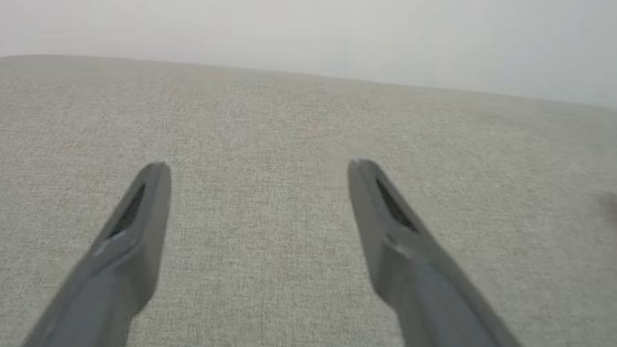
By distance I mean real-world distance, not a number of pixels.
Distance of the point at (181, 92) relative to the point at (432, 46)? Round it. approx 42 cm
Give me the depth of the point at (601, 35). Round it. 71 cm, roughly.
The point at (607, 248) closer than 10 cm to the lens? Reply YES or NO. NO
